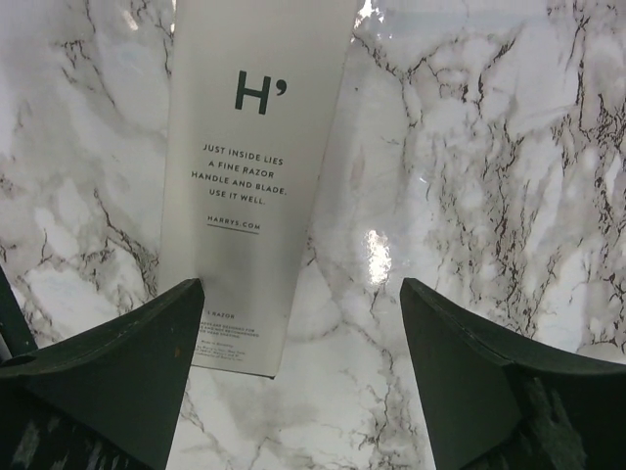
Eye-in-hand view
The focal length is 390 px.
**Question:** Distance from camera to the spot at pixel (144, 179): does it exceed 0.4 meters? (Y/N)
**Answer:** N

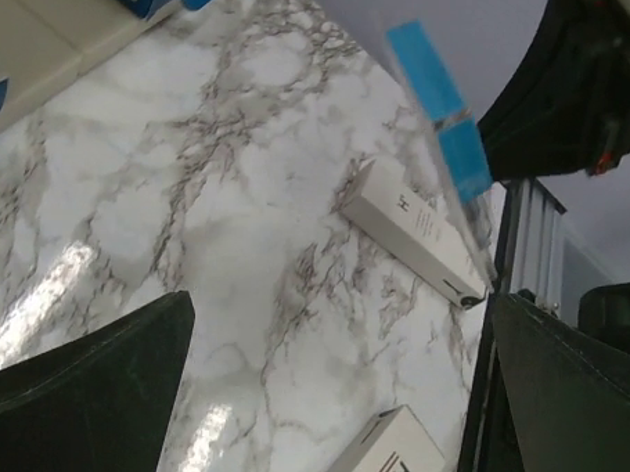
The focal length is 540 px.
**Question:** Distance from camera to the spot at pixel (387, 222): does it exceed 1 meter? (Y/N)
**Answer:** N

